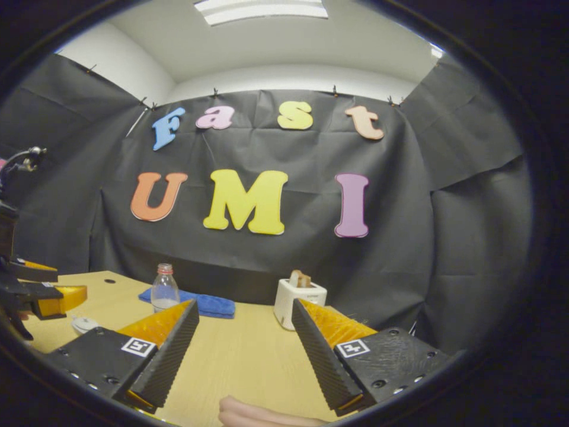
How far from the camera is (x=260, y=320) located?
0.555 metres

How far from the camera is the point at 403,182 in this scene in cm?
71.7

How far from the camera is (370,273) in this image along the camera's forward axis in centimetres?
67.2

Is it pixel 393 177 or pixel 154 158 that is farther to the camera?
pixel 154 158

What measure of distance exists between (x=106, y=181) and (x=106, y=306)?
3.281 ft

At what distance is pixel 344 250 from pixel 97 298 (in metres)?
0.940

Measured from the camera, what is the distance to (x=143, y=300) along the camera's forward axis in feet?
1.551

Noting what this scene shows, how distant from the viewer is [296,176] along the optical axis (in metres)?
0.803

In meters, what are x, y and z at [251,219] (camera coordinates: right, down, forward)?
(-0.131, 0.026, 0.755)

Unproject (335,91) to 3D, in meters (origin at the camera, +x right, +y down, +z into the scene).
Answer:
(0.380, -0.894, 0.972)

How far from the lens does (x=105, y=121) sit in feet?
2.438

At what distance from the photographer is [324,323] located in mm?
103

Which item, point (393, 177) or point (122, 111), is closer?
point (393, 177)

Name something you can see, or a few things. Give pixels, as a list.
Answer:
- teapot (83,324)

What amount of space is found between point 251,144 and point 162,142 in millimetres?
619

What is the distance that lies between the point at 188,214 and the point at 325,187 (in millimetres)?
608

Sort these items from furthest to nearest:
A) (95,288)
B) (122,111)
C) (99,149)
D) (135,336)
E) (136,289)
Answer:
1. (122,111)
2. (99,149)
3. (136,289)
4. (95,288)
5. (135,336)

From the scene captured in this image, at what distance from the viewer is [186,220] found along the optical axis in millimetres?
758
